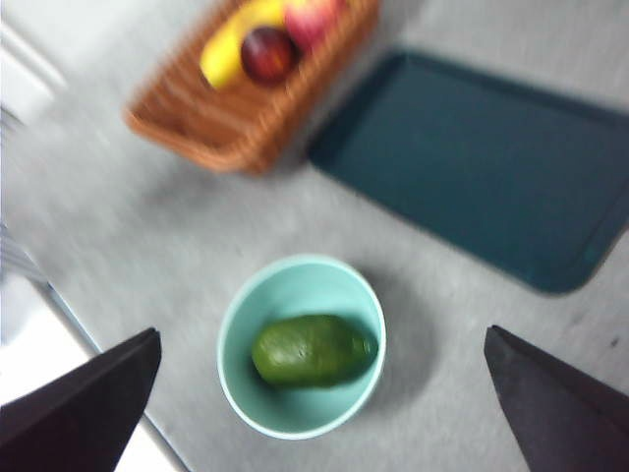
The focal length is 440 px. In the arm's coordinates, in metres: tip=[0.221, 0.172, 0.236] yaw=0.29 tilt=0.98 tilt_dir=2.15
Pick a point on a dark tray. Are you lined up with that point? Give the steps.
Dark tray: at (505, 167)
Going straight down, the gripper lands at: (444, 440)
Gap right in the image ~ 0.076 m
Gap up in the image ~ 0.196 m
Image right, in the arm's axes = (cos(yaw), sin(yaw)) = (cos(0.29), sin(0.29)) = (0.958, 0.286)
Image up, in the arm's axes = (-sin(yaw), cos(yaw)) = (-0.286, 0.958)
Move = gap right * image right + gap up * image up = 0.076 * (0.958, 0.286) + 0.196 * (-0.286, 0.958) = (0.017, 0.210) m
Goal = tip + move = (0.221, 0.172) + (0.017, 0.210) = (0.238, 0.382) m
Distance to move = sqrt(0.017**2 + 0.210**2) = 0.211 m
Lined up (within 0.02 m)? 0.211 >= 0.02, so no
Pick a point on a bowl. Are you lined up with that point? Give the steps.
Bowl: at (298, 285)
Going straight down, the gripper lands at: (444, 440)
Gap right in the image ~ -0.090 m
Gap up in the image ~ 0.106 m
Image right, in the arm's axes = (cos(yaw), sin(yaw)) = (cos(0.29), sin(0.29)) = (0.958, 0.286)
Image up, in the arm's axes = (-sin(yaw), cos(yaw)) = (-0.286, 0.958)
Move = gap right * image right + gap up * image up = -0.090 * (0.958, 0.286) + 0.106 * (-0.286, 0.958) = (-0.117, 0.076) m
Goal = tip + move = (0.221, 0.172) + (-0.117, 0.076) = (0.104, 0.248) m
Distance to move = sqrt((-0.117)**2 + 0.076**2) = 0.140 m
Lined up (within 0.02 m)? 0.140 >= 0.02, so no
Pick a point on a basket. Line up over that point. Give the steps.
Basket: at (234, 128)
Going straight down, the gripper lands at: (444, 440)
Gap right in the image ~ -0.179 m
Gap up in the image ~ 0.313 m
Image right, in the arm's axes = (cos(yaw), sin(yaw)) = (cos(0.29), sin(0.29)) = (0.958, 0.286)
Image up, in the arm's axes = (-sin(yaw), cos(yaw)) = (-0.286, 0.958)
Move = gap right * image right + gap up * image up = -0.179 * (0.958, 0.286) + 0.313 * (-0.286, 0.958) = (-0.261, 0.249) m
Goal = tip + move = (0.221, 0.172) + (-0.261, 0.249) = (-0.040, 0.421) m
Distance to move = sqrt((-0.261)**2 + 0.249**2) = 0.361 m
Lined up before the move (within 0.02 m)? 0.361 >= 0.02, so no
